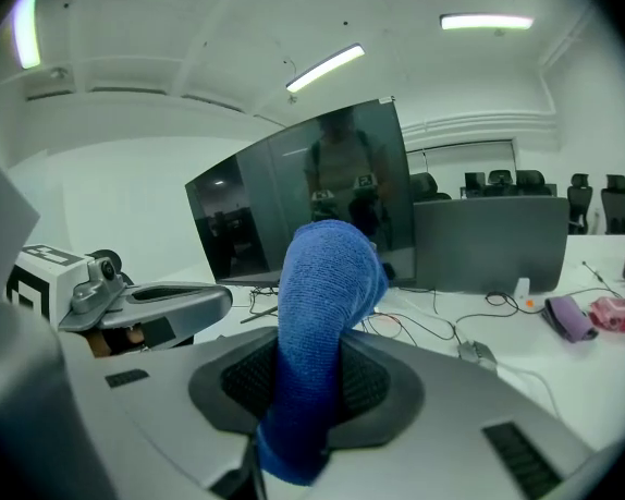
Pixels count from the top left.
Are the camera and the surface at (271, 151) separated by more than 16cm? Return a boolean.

true

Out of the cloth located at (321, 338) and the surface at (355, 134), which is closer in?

cloth located at (321, 338)

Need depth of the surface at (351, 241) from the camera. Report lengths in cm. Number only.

10.1

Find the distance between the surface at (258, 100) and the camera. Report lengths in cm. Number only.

234.2

